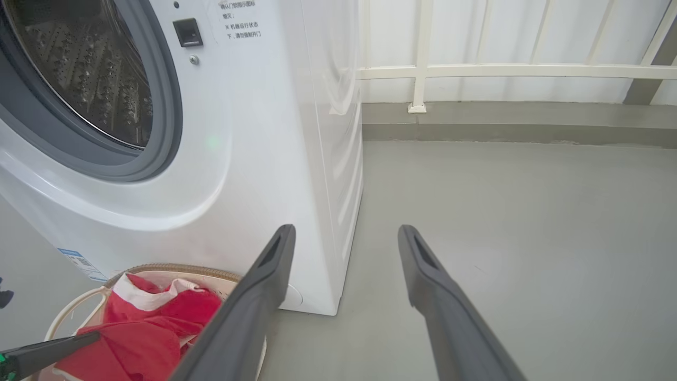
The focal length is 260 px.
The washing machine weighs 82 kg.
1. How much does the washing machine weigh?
82 kg
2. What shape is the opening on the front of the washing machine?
Round
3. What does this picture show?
A white front-loading washing machine stands on a grey floor beside a basket of red and white fabric, with a white railing behind and dark gripper fingers in front.
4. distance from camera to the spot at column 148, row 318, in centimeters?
Approximately 40.0 cm.
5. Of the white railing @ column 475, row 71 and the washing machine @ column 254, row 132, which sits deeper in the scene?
The white railing.
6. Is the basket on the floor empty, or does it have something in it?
It has something in it
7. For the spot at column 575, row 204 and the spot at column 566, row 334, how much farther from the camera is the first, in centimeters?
Approximately 25.0 cm.
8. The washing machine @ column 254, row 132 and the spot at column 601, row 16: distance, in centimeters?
Approximately 130.8 cm.
